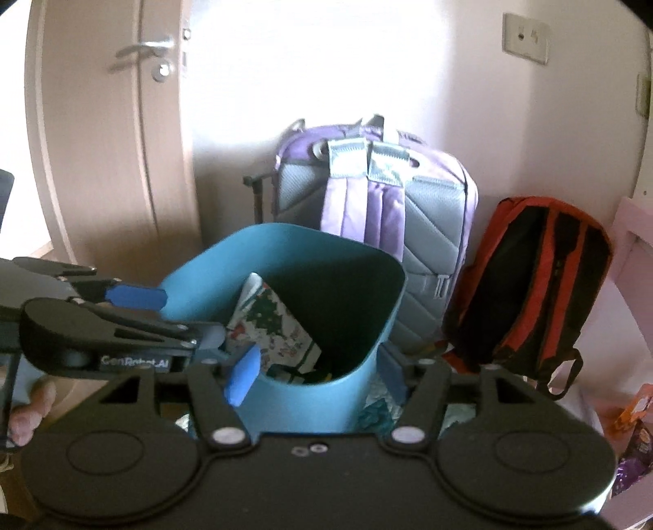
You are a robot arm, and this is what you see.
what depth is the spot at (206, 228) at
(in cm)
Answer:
84.4 centimeters.
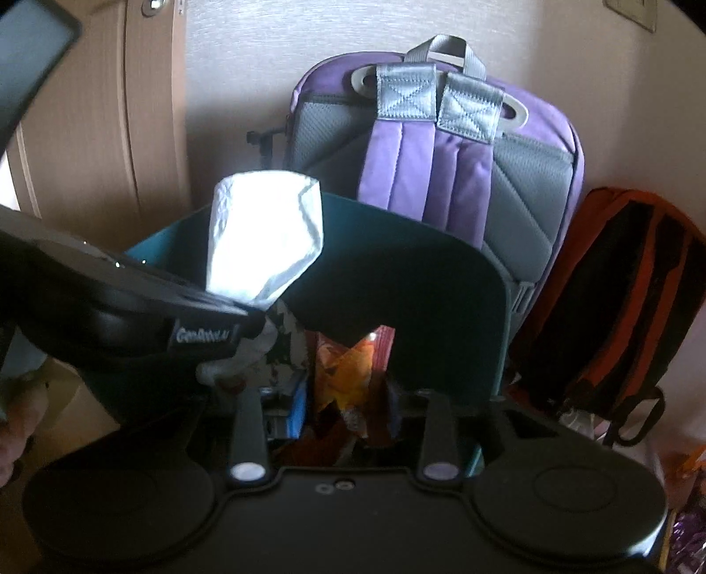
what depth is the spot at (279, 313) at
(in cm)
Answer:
30.1 centimeters.
